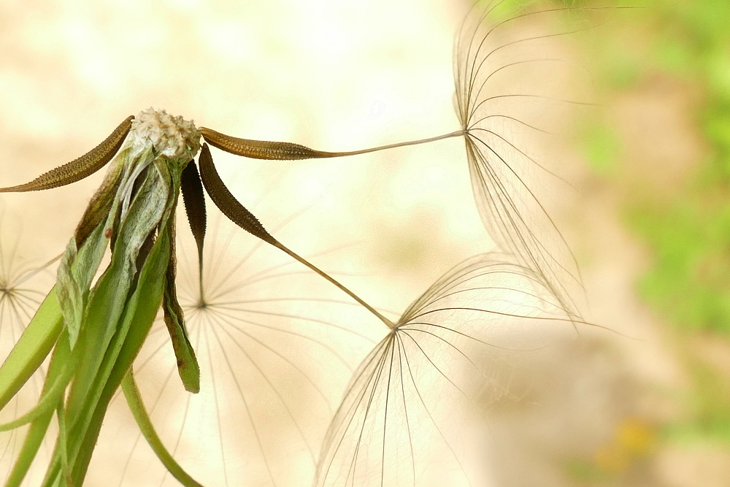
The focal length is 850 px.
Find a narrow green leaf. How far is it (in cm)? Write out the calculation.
Location: (178, 324)
Edges: (169, 220), (190, 391)
Size in pixels = √((190 - 169)² + (391 - 220)²) = 172 px
True size ≈ 1.9 cm
Depth = focal length · true size / size in pixels = 850 · 1.9 / 172 = 9.4 cm
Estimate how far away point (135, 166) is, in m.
0.089
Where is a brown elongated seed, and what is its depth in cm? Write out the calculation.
Location: (296, 149)
Edges: (208, 142), (464, 133)
Size in pixels = √((464 - 208)² + (142 - 133)²) = 256 px
True size ≈ 2.9 cm
Depth = focal length · true size / size in pixels = 850 · 2.9 / 256 = 9.6 cm
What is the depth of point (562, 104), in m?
0.115
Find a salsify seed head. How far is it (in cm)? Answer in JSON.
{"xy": [166, 134], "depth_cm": 8.9}
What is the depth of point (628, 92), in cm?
12.5
